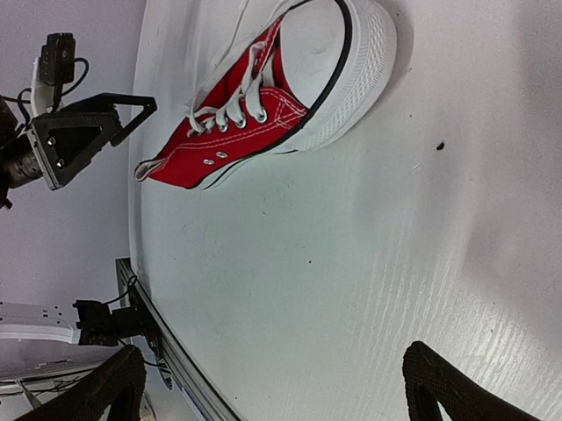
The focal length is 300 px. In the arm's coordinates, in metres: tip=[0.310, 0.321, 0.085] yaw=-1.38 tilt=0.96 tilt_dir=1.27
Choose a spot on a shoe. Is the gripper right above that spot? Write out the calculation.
Shoe: pixel (290, 94)
Where the gripper would land: (404, 299)
Offset right in the picture ≈ -0.044 m
Offset up in the picture ≈ 0.107 m
Picture right, in the arm's axes = (cos(yaw), sin(yaw)) = (cos(-1.38), sin(-1.38)) = (0.190, -0.982)
Picture up, in the arm's axes = (-sin(yaw), cos(yaw)) = (0.982, 0.190)
Move = offset right × picture right + offset up × picture up = -0.044 × (0.190, -0.982) + 0.107 × (0.982, 0.190) = (0.097, 0.064) m
New position = tip + move = (0.310, 0.321) + (0.097, 0.064) = (0.407, 0.385) m
Distance to move = √(0.097² + 0.064²) = 0.116 m
Lined up (within 0.02 m)? 0.116 ≥ 0.02, so no
